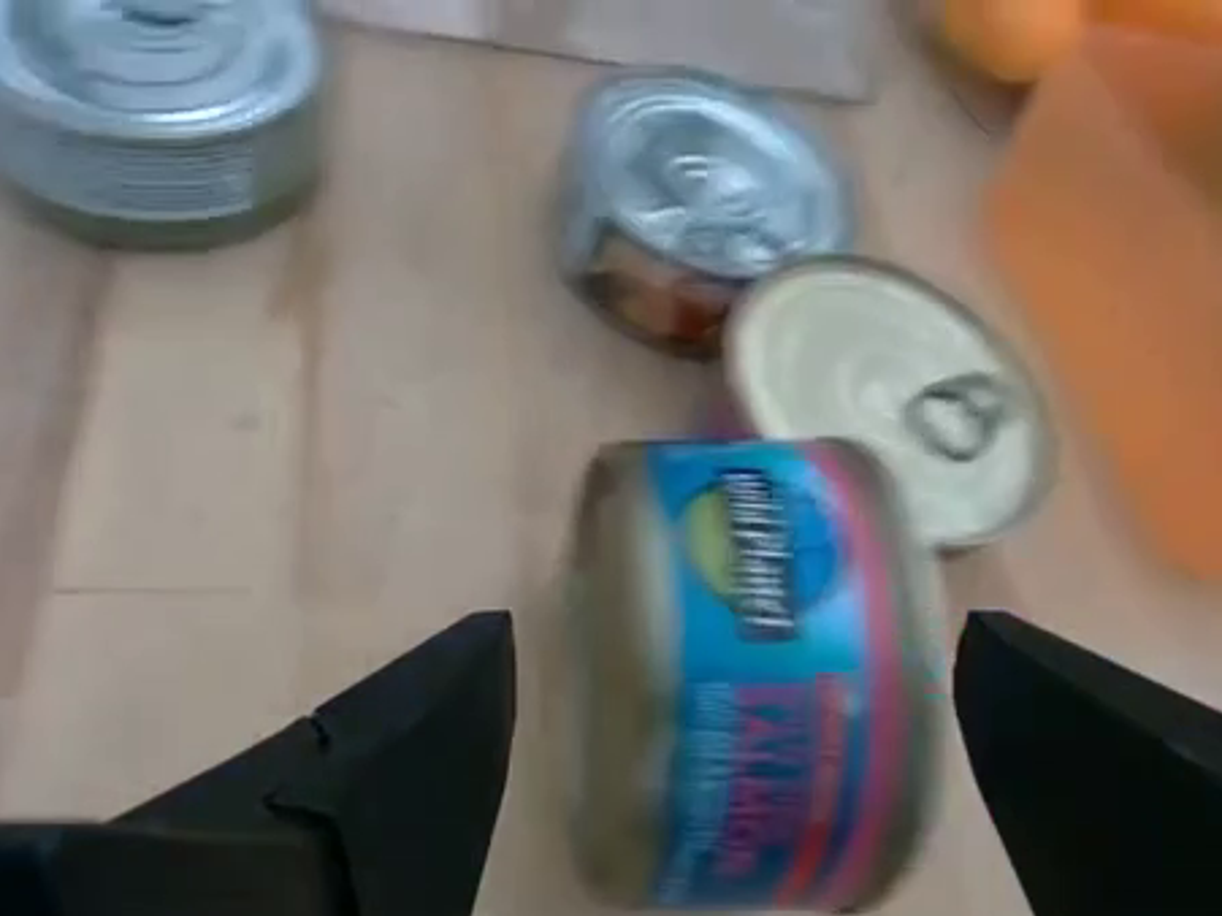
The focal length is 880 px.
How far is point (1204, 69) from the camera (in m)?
0.33
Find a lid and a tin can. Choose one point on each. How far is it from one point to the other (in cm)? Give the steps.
Lid: at (868, 364), depth ≈ 21.2 cm
Tin can: at (139, 98), depth ≈ 19.6 cm
Gap in the image plane ≈ 17.7 cm
Depth gap = 21.2 - 19.6 = 1.6 cm
Total distance = √(gap in the image plane² + depth gap²) = √(17.7² + 1.6²) = 17.8 cm
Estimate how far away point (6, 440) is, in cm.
18.1
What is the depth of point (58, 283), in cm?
20.3
